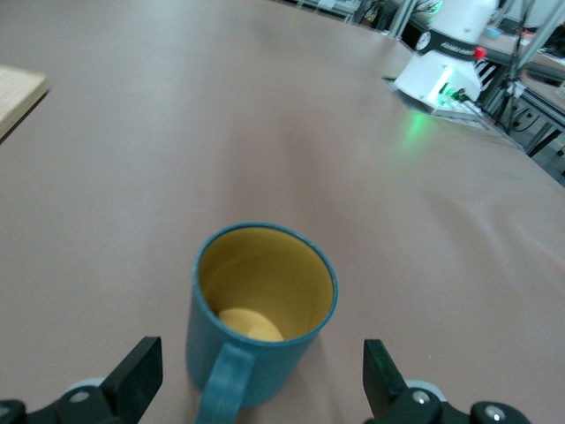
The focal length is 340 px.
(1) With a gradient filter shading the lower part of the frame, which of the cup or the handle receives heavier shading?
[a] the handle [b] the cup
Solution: [a]
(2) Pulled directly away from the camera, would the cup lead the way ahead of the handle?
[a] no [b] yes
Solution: [b]
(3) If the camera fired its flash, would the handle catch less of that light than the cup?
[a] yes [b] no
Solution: [b]
